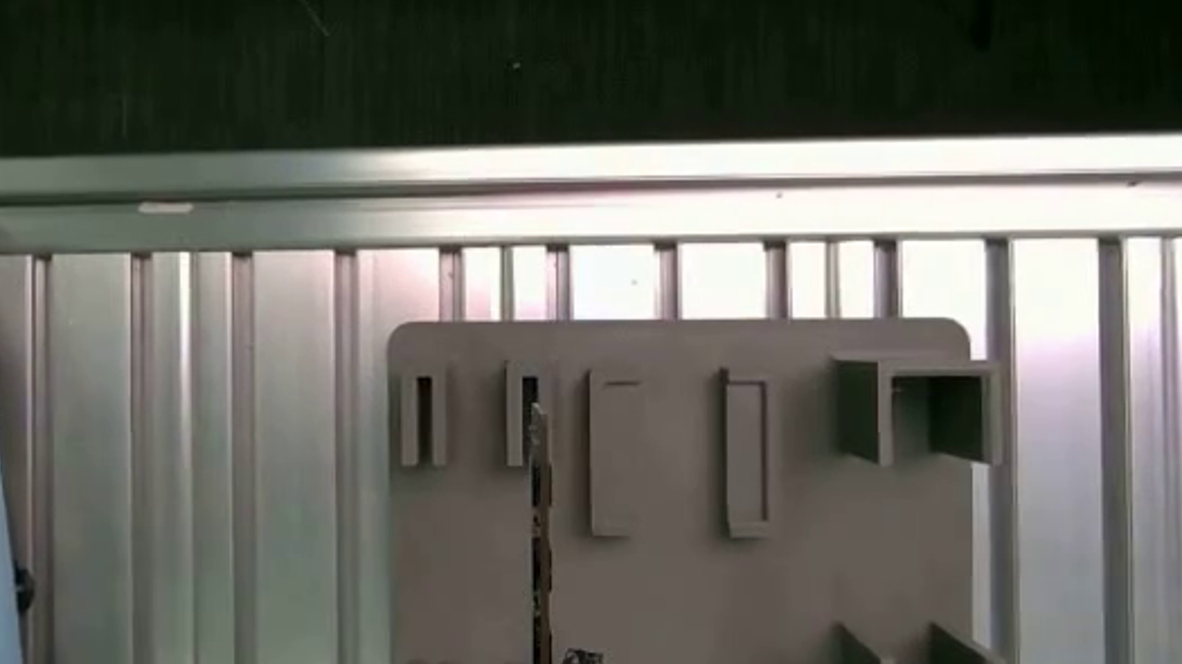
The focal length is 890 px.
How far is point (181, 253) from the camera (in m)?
0.338
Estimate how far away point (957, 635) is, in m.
0.297
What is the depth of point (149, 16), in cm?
116.0
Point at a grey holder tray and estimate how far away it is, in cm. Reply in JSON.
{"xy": [764, 514], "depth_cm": 30.9}
